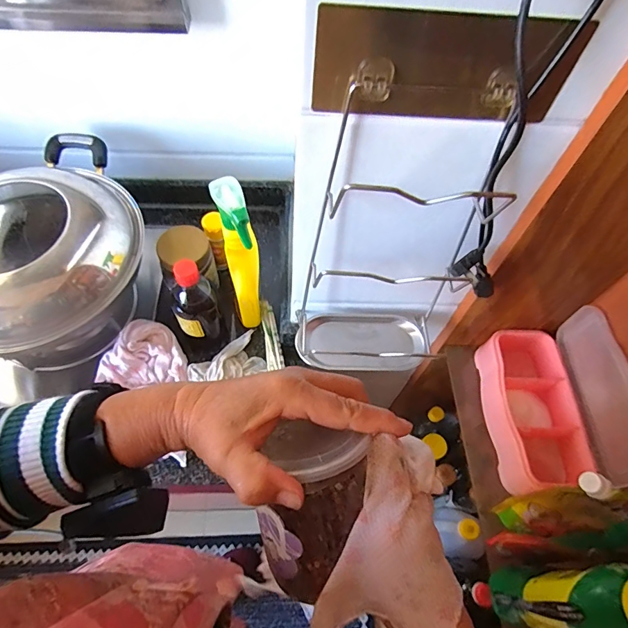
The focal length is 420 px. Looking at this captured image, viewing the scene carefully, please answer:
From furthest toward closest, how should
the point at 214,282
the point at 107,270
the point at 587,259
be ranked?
1. the point at 214,282
2. the point at 107,270
3. the point at 587,259

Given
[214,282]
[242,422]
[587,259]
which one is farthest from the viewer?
[214,282]

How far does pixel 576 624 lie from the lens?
36.3 cm

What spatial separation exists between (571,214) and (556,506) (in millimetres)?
315

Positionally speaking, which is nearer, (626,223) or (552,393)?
(626,223)

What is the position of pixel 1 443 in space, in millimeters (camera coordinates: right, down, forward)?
(-208, 87, 276)

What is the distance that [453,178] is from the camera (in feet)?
1.334

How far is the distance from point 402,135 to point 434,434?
0.693 m

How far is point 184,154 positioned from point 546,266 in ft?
1.983

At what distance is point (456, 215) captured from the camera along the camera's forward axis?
449 millimetres

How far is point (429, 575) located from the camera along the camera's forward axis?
242mm

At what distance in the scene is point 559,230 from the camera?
1.476 ft

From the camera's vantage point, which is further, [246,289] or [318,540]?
[246,289]

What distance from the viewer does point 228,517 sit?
1.140 meters

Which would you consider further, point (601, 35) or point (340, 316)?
point (340, 316)

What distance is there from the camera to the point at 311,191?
441mm

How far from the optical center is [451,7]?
291 millimetres

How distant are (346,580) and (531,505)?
1.110 feet

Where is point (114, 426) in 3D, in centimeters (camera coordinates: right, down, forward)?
(-13.7, 7.7, 28.4)

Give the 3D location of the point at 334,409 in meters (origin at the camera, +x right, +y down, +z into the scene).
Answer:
(0.013, 0.061, 0.267)

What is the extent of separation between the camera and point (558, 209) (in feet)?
1.396

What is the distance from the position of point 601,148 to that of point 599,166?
0.79 inches

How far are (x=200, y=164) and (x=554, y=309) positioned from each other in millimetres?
627
